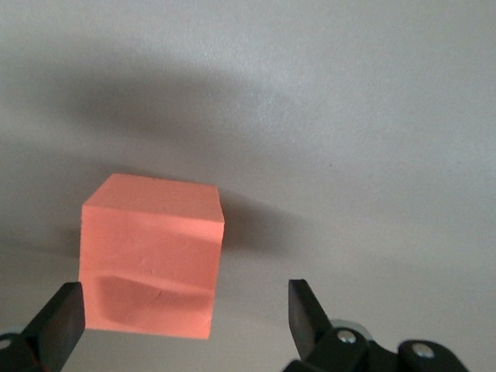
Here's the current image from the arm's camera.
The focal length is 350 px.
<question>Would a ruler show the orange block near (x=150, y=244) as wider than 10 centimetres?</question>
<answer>no</answer>
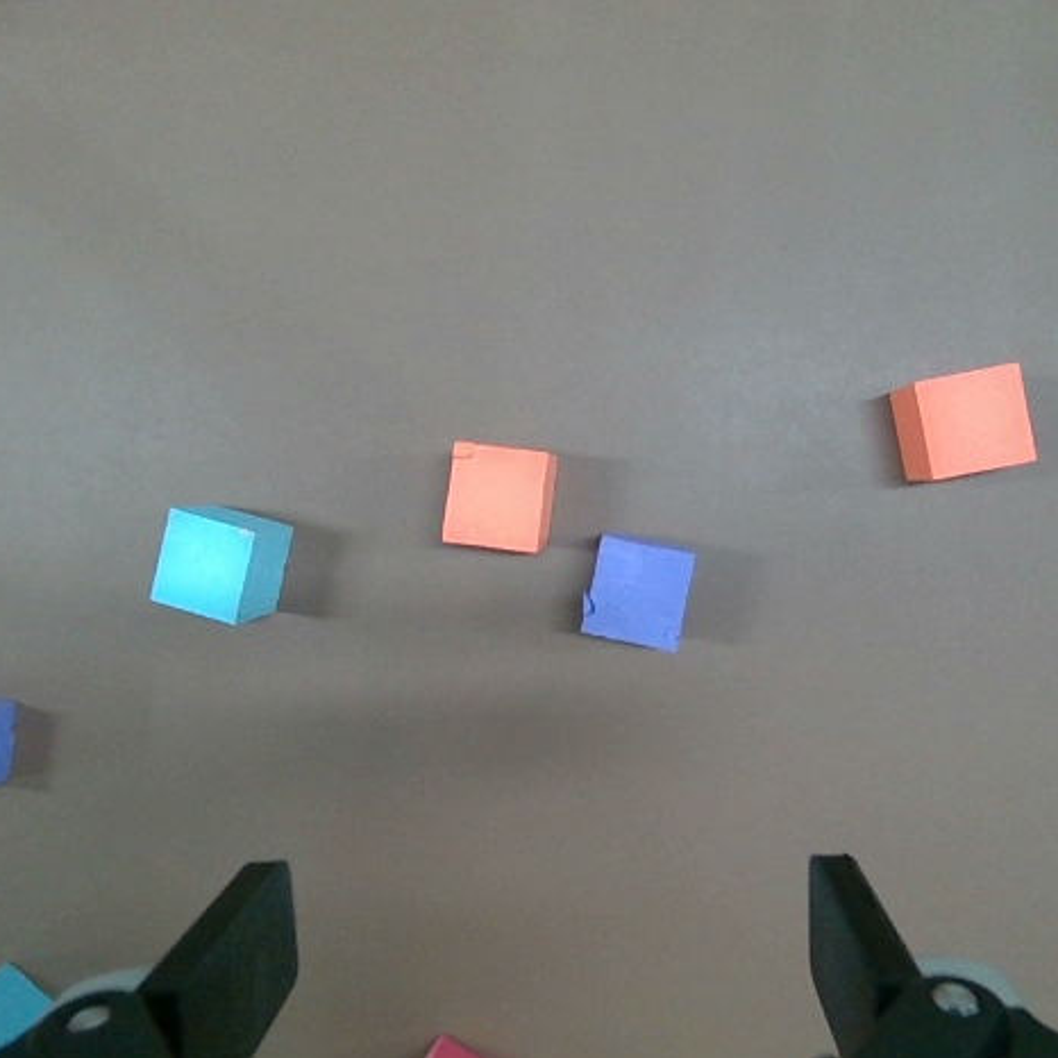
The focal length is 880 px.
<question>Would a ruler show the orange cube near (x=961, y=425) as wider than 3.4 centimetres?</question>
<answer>yes</answer>
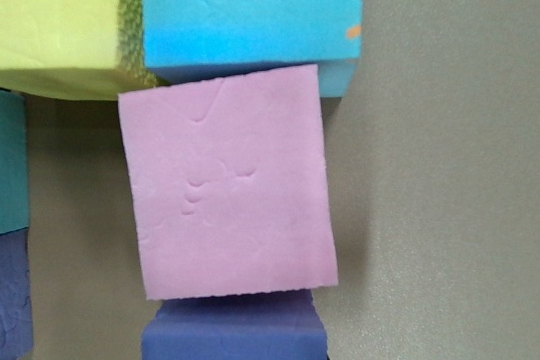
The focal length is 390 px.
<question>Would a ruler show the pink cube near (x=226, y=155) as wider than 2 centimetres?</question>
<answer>yes</answer>
